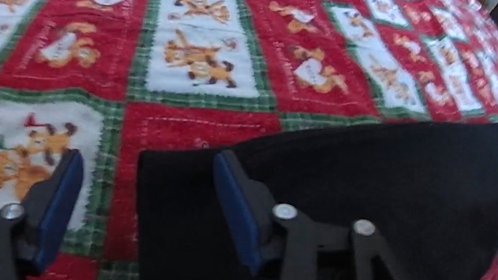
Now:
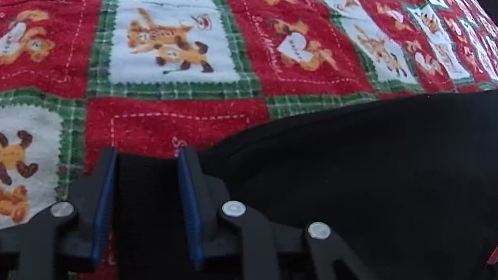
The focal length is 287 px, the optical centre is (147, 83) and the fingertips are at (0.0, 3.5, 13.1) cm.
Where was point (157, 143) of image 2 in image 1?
[181, 142]
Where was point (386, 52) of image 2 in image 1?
[397, 81]
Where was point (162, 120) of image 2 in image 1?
[188, 125]
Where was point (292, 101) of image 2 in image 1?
[303, 118]
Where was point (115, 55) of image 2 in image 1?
[152, 67]
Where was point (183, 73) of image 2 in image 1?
[210, 87]
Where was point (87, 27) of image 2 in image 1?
[130, 42]
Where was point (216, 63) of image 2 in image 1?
[240, 80]
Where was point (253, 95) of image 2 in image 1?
[269, 109]
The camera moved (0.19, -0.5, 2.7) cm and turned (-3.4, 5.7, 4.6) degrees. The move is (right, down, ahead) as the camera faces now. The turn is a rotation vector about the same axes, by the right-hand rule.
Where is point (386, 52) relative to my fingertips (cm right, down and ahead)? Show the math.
In image 1: (397, 81)
Lens distortion: too large to triangulate
Depth by eye ≈ 19.0 cm
Right of the camera ≈ 21.5 cm
Down from the camera ≈ -2.8 cm
Offset = (right, down, depth) - fingertips = (21.5, -2.8, 19.0) - (0.0, 3.5, 13.1) = (21.5, -6.3, 5.9) cm
Is that point where the fingertips would close? no
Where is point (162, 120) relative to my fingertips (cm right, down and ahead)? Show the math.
In image 1: (188, 125)
Lens distortion: small
Without the rotation = (188, 125) rotated by (3.4, -5.7, -4.6) degrees = (162, 105)
Shift in y = 105 - 120 = -15 px
Pixels from centre = 105 - 83 = 22 px
Depth = (focal length * move down - pixels from centre * move ahead) / shift = (287 * (-0.5) - 22 * 2.7) / (-15) = (-143.5 - 59.4) / (-15) = -202.9 / (-15) = 13.5 cm
Right of the camera = (x - centre x) * depth / focal length = (162 - 147) * 13.5 / 287 = 0.7 cm
Down from the camera = (y - centre y) * depth / focal length = (120 - 83) * 13.5 / 287 = 1.7 cm
Offset = (right, down, depth) - fingertips = (0.7, 1.7, 13.5) - (0.0, 3.5, 13.1) = (0.7, -1.8, 0.4) cm
Is that point where the fingertips would close? maybe
